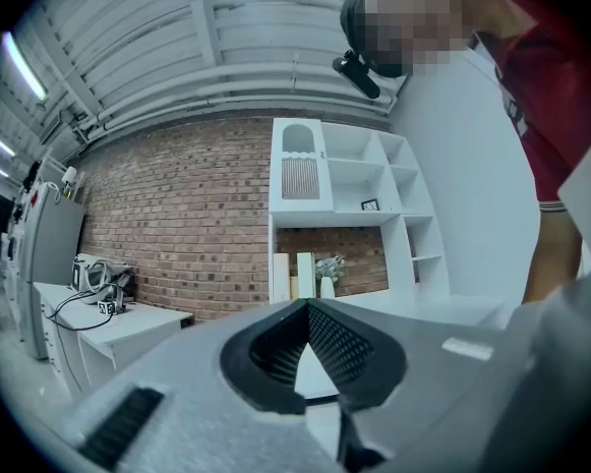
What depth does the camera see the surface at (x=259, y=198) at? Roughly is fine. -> Around 1.02 m
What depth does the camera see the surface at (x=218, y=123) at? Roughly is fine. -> Around 1.17 m
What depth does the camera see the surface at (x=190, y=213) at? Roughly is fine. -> Around 0.96 m
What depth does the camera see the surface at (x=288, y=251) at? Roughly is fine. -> Around 0.95 m
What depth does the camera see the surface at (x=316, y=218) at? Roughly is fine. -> Around 0.78 m
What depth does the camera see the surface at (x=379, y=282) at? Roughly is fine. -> Around 0.95 m
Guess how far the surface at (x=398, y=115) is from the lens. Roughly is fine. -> Around 1.21 m
